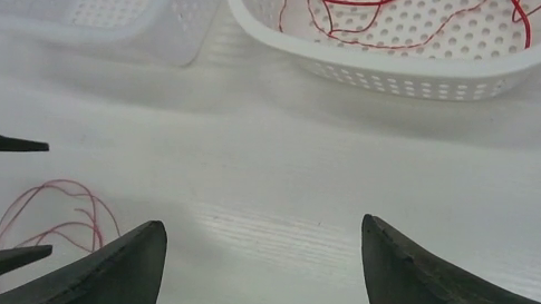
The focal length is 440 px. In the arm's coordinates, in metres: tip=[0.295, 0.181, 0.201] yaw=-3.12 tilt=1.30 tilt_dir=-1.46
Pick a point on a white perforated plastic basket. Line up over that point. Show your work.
White perforated plastic basket: at (415, 74)
Spot straight below the gripper: (355, 296)
Offset right in the image ≈ 0.059 m
Offset up in the image ≈ 0.108 m
Image right, in the arm's axes = (cos(yaw), sin(yaw)) = (cos(-3.12), sin(-3.12)) = (-1.000, -0.022)
Image up, in the arm's axes = (-sin(yaw), cos(yaw)) = (0.022, -1.000)
Move = offset right × image right + offset up × image up = 0.059 × (-1.000, -0.022) + 0.108 × (0.022, -1.000) = (-0.057, -0.109) m
Target = tip + move = (0.295, 0.181) + (-0.057, -0.109) = (0.238, 0.072) m
Distance to move = √((-0.057)² + (-0.109)²) = 0.123 m
Lined up already (within 0.02 m)? 0.123 ≥ 0.02, so no
